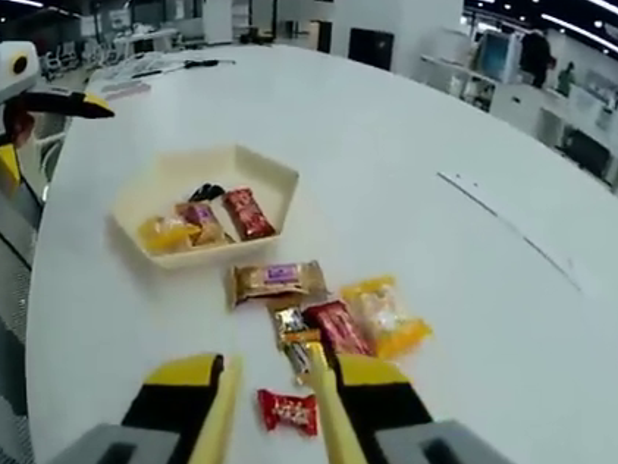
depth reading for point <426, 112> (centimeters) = 74.4
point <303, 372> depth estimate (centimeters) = 20.5
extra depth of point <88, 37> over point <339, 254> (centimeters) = 385.9
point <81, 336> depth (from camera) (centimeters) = 19.7
